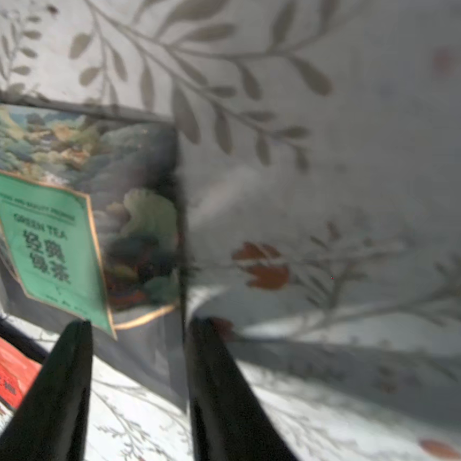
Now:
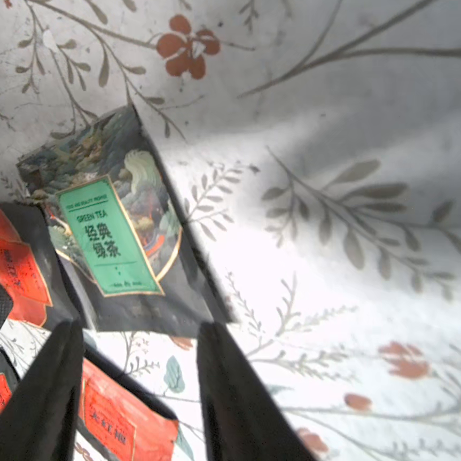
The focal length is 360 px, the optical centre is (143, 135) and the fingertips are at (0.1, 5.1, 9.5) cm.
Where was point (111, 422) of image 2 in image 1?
out of view
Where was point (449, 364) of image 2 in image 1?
[312, 264]
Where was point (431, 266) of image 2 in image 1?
[278, 121]
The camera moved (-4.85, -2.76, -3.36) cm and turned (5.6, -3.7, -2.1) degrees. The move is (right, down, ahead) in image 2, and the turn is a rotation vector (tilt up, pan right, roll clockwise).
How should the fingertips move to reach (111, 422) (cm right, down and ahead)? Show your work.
In image 1: out of view, so can't triangulate
Depth by eye ≈ 21.2 cm
Right of the camera ≈ -1.9 cm
Down from the camera ≈ 15.8 cm
From the fingertips = (right, down, depth) - fingertips = (-1.9, 15.8, 21.2) - (0.1, 5.1, 9.5) = (-2.0, 10.7, 11.7) cm
Would closing now pinch that exact spot? no
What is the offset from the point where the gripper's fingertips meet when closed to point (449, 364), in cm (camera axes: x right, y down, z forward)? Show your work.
In image 1: (312, 264)
Lens distortion: small
With the camera's turn undone = (312, 264) rotated by (-5.6, 3.7, 2.1) degrees = (343, 318)
Shift in x = 343 - 449 = -106 px
Pixels from centre = 343 - 143 = 200 px
Depth = (focal length · move right - pixels from centre · move ahead) / shift = (360 · (-4.85) - 200 · (-3.36)) / (-106) = (-1746 - (-672)) / (-106) = -1074 / (-106) = 10.1 cm
Right of the camera ≈ 8.6 cm
Down from the camera ≈ 6.0 cm
From the fingertips = (right, down, depth) - fingertips = (8.6, 6.0, 10.1) - (0.1, 5.1, 9.5) = (8.5, 0.9, 0.6) cm
Would closing now pinch that exact spot? no
